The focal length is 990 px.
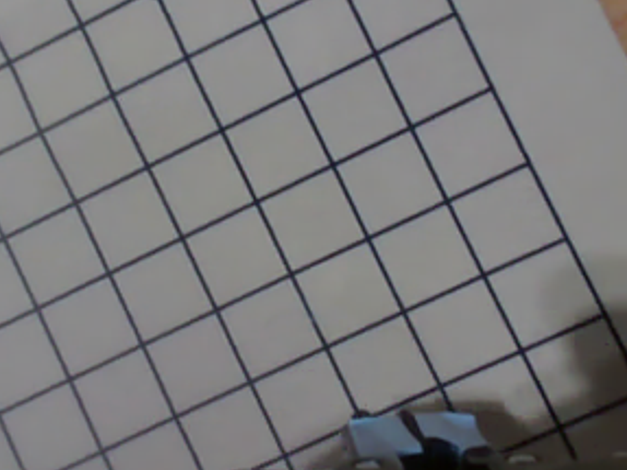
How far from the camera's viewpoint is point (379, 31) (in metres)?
0.274

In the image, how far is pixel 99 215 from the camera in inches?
11.02

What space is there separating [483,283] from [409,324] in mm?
23

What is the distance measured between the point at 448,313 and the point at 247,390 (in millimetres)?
60

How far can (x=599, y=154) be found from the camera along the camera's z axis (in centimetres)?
27.2

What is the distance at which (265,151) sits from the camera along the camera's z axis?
0.277 metres

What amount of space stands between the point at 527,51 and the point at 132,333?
135 millimetres

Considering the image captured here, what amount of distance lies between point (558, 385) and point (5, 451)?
15.7 centimetres

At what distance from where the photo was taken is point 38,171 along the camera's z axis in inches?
11.04

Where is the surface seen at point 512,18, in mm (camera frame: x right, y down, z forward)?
(54, -59, 272)

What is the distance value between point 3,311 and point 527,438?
152mm

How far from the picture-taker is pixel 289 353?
0.912 feet

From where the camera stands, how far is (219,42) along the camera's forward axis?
0.907ft

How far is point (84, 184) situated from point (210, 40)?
55 mm

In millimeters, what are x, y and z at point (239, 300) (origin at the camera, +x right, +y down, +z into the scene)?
(-21, 19, 278)

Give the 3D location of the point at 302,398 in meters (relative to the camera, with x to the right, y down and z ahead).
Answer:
(-0.003, 0.046, 0.278)

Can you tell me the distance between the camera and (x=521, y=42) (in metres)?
0.272

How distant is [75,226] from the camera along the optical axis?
0.920 feet
